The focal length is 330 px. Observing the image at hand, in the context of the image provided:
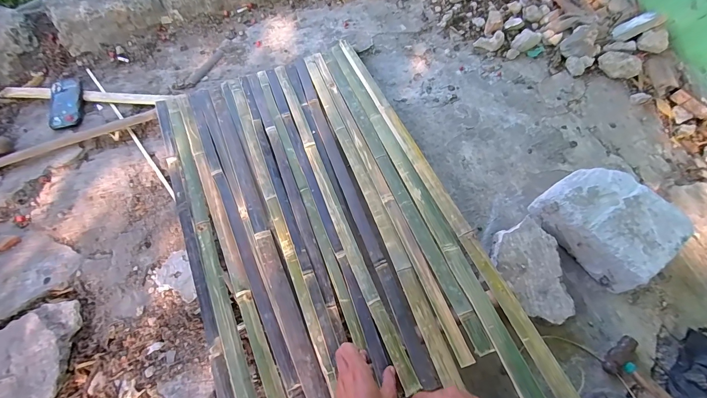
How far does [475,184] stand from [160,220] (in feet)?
2.529

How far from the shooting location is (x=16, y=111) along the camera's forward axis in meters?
0.981

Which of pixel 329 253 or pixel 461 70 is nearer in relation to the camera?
pixel 329 253

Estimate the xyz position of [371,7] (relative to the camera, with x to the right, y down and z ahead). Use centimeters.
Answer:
(6.5, -67.0, 113.7)

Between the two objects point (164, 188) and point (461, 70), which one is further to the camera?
point (461, 70)

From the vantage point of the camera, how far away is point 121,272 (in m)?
0.728

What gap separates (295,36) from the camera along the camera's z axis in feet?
3.546

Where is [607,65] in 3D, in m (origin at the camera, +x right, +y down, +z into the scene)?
(0.736, -0.387, 0.936)

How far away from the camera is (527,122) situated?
34.92 inches

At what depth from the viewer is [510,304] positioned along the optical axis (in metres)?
0.569

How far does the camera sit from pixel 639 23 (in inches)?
36.68

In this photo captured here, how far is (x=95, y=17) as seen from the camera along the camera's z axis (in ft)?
3.479

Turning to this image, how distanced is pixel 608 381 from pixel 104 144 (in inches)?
50.90

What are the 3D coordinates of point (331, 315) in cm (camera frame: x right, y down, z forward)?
(-4.1, 21.4, 59.9)

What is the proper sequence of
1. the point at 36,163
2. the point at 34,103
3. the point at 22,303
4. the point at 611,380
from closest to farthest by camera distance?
1. the point at 611,380
2. the point at 22,303
3. the point at 36,163
4. the point at 34,103

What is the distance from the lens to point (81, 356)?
64.2 cm

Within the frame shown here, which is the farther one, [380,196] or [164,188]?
[164,188]

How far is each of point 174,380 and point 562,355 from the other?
736 mm

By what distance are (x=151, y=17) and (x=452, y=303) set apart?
4.177ft

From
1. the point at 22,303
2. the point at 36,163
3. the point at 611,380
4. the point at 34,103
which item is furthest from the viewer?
the point at 34,103

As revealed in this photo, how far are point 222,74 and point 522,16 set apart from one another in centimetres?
98.1

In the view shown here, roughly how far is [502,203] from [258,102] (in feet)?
2.245

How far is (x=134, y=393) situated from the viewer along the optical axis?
616 millimetres
